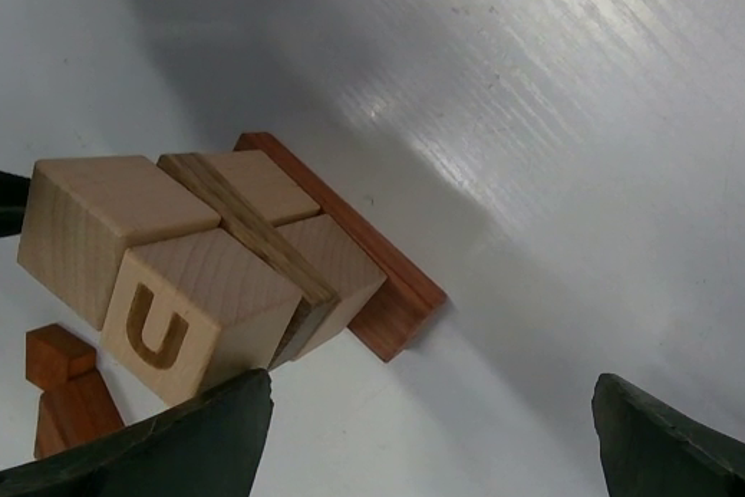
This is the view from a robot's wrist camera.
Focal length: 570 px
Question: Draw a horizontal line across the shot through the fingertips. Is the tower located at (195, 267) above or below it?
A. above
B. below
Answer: A. above

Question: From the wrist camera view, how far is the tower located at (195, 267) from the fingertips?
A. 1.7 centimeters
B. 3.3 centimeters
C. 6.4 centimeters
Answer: C. 6.4 centimeters

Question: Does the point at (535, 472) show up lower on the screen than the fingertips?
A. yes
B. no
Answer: A. yes

